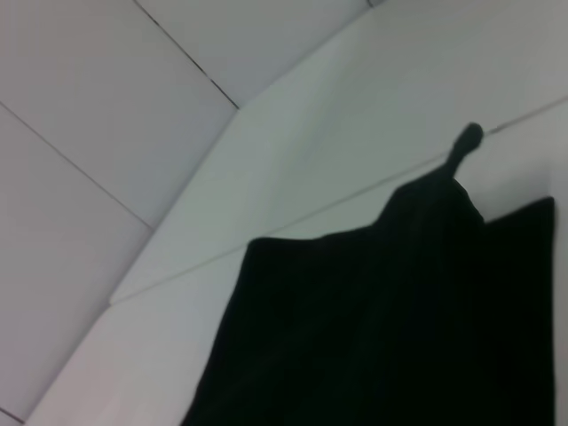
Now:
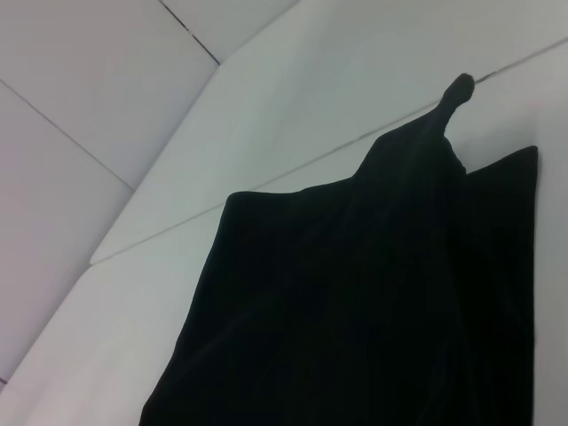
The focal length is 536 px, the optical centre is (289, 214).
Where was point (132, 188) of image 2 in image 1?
[152, 228]
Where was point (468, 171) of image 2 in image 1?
[485, 220]
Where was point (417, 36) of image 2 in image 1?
[432, 86]
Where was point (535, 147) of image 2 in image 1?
[551, 198]
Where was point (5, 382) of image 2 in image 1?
[23, 422]
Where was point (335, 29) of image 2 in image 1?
[351, 77]
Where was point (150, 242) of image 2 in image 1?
[170, 283]
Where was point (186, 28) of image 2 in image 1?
[207, 75]
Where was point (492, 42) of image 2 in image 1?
[505, 94]
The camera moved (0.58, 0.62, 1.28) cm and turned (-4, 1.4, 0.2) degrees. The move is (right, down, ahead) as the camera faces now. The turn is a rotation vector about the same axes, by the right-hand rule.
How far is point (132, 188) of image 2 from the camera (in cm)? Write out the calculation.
Same point in image 1: (152, 228)
Lens distortion: small
Without the rotation = (152, 228) rotated by (4, -1.4, -0.2) degrees = (138, 191)
Disparity in x = 138 - 132 = 6 px, too small to triangulate
Estimated depth ~ 100.5 cm
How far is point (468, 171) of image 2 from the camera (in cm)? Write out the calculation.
Same point in image 1: (485, 220)
Lens distortion: small
Without the rotation = (485, 220) rotated by (4, -1.4, -0.2) degrees = (471, 182)
Disparity in y = 182 - 171 = 11 px
Pixels from centre = 182 - 214 = -32 px
Depth = (focal length * move down - pixels from centre * move ahead) / disparity = (536 * 0.62 - (-32) * 1.28) / 11 = (332.32 - (-40.96)) / 11 = 373.28 / 11 = 33.9 cm
